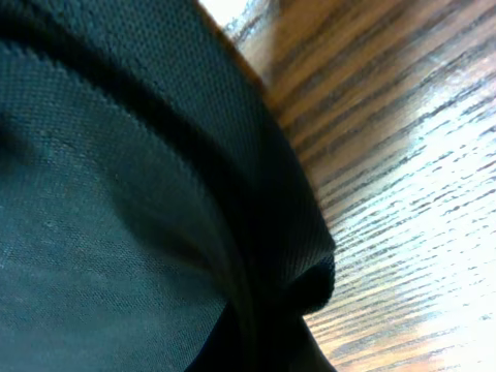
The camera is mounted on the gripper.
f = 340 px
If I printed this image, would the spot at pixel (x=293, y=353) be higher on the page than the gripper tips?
No.
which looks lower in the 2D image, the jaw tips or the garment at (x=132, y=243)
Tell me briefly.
The jaw tips are lower in the 2D image.
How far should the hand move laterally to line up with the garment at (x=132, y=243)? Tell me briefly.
0.031 metres left, roughly.
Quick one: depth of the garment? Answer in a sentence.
It's roughly 0.082 metres from the lens.
